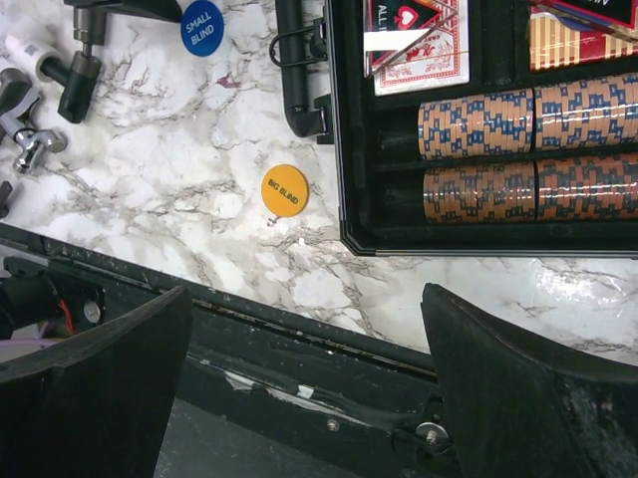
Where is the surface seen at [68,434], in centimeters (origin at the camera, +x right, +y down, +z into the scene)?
(-5.0, 3.8, 7.5)

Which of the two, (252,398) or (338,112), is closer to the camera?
(338,112)

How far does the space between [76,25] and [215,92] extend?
0.566ft

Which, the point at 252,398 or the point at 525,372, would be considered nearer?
the point at 525,372

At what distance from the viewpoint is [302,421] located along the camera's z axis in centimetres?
39.9

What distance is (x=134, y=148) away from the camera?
42.7cm

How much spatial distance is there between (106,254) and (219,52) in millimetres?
283

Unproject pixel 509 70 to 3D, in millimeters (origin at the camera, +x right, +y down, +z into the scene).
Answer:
(124, -113, 255)

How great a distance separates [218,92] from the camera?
0.370 meters

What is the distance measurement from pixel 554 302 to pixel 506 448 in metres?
0.245

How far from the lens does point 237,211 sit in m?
0.387

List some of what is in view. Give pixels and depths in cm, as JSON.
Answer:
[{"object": "deck", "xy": [419, 51], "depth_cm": 26.7}]

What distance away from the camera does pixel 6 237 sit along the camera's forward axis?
56.6 centimetres

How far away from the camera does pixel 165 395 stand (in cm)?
12.0

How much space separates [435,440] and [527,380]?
12.36 inches

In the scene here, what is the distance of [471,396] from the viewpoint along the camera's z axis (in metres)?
0.101

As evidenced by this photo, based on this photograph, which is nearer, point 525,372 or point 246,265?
point 525,372

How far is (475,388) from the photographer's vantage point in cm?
9.7
